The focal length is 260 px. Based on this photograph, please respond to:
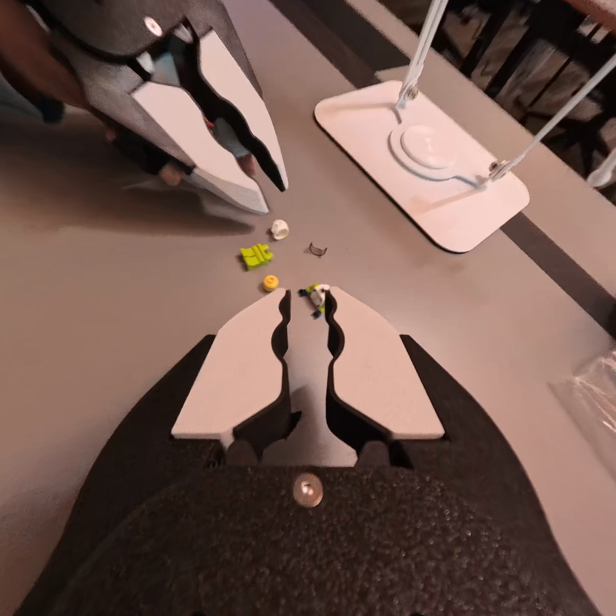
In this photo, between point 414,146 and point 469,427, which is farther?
point 414,146

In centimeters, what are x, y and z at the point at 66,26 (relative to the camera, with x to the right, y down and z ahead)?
(-10.5, -12.3, 11.2)

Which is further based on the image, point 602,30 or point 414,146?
point 602,30

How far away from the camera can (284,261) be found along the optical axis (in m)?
0.203

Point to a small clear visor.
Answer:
(317, 249)

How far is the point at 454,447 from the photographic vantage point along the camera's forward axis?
0.060 m

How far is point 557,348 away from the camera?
22.2 cm

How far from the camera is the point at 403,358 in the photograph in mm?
85

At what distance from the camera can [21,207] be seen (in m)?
0.179

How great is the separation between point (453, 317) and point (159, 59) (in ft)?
0.866

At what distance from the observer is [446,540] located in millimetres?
43

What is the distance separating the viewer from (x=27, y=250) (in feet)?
0.553

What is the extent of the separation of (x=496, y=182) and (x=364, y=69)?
22.4 centimetres

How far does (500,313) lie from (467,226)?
0.298 feet

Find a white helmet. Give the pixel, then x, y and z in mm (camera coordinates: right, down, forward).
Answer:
[279,229], at (-22, -61, 200)

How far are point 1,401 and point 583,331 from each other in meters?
0.425

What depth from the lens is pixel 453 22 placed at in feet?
6.620

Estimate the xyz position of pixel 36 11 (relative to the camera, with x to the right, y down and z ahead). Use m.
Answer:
(-0.122, -0.133, 0.116)

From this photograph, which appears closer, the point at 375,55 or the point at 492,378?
the point at 492,378
